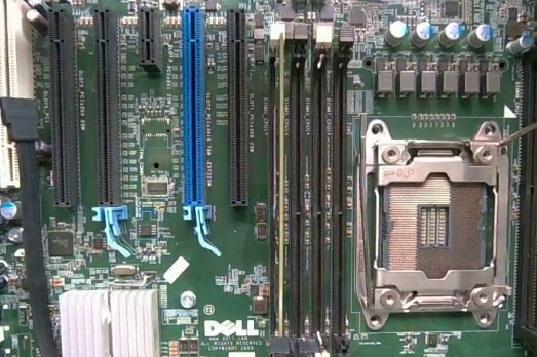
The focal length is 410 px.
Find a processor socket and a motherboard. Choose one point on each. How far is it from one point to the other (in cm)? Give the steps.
Processor socket: pixel (433, 223), depth ≈ 19.9 cm
Motherboard: pixel (197, 283), depth ≈ 19.9 cm
Difference in the image plane ≈ 12.0 cm
Depth difference = 19.9 - 19.9 = 0.0 cm
Distance = √(difference in the image plane² + depth difference²) = √(12.0² + 0.0²) = 12.0 cm
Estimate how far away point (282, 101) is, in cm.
19.0
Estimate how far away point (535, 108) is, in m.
0.196
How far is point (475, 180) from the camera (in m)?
0.194
